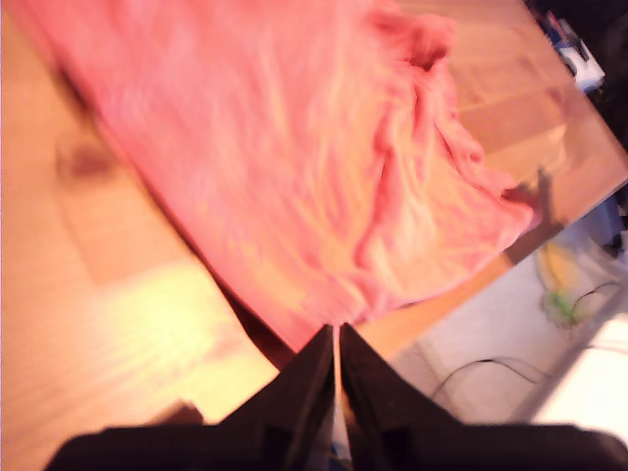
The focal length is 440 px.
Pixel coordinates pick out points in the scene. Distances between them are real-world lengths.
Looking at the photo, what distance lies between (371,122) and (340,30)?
0.263ft

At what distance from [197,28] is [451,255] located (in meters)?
0.20

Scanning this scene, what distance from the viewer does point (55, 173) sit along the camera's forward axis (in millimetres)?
182

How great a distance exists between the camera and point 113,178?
0.19 metres

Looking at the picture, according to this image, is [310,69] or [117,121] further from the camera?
[310,69]

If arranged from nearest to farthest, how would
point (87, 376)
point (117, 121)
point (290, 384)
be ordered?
point (290, 384), point (87, 376), point (117, 121)

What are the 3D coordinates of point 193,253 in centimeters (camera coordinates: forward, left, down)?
(20.0, 5.9, 0.4)

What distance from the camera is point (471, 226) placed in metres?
0.31

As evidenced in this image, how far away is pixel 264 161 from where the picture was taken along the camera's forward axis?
23.8 cm

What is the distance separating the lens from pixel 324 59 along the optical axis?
0.30 meters

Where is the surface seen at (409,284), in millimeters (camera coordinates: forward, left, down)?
(246, -47, 22)

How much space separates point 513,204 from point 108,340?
0.29m

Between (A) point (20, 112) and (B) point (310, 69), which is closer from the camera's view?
(A) point (20, 112)

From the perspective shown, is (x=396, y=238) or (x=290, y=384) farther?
(x=396, y=238)

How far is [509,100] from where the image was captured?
450 millimetres

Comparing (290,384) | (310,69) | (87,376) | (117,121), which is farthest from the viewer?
(310,69)

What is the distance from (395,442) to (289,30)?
292 millimetres

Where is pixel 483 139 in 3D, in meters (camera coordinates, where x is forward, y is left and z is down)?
(0.387, -0.137, -0.091)

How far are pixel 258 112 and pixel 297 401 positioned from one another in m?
0.20

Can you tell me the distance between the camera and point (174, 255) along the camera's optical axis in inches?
7.65

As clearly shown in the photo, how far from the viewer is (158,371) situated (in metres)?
0.17

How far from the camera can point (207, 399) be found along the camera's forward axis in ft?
0.58

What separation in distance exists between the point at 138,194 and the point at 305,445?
0.495 ft
